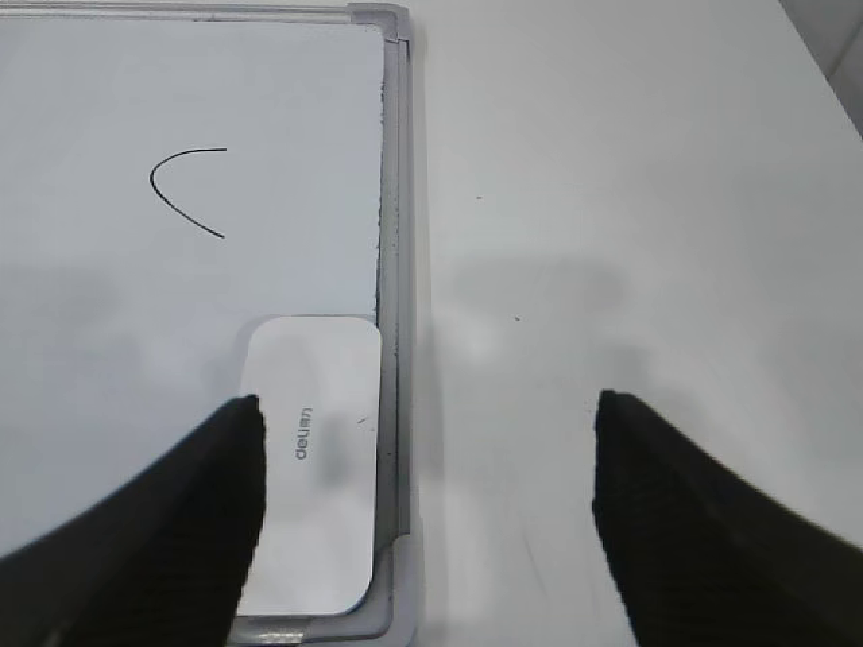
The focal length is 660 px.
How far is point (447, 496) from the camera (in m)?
0.322
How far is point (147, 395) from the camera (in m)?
0.337
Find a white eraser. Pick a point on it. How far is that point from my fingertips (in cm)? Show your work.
Where the fingertips would meet: pixel (428, 437), depth ≈ 12.1 cm
White eraser: pixel (317, 452), depth ≈ 30.0 cm
Forward = object depth - fingertip depth = 30.0 - 12.1 = 17.9 cm
Right of the fingertips ≈ -5.2 cm
Down from the fingertips ≈ 4.4 cm
Straight-line distance = √(forward² + right² + down²) = √(17.9² + (-5.2)² + 4.4²) = 19.2 cm
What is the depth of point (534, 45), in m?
0.536
